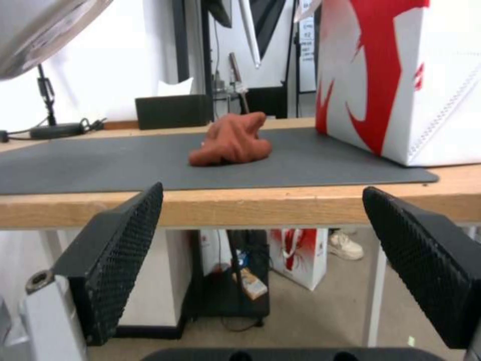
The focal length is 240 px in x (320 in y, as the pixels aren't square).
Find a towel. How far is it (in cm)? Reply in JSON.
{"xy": [232, 140], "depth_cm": 34.2}
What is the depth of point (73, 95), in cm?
93.3
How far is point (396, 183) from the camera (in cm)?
25.3
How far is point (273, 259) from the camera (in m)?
1.447
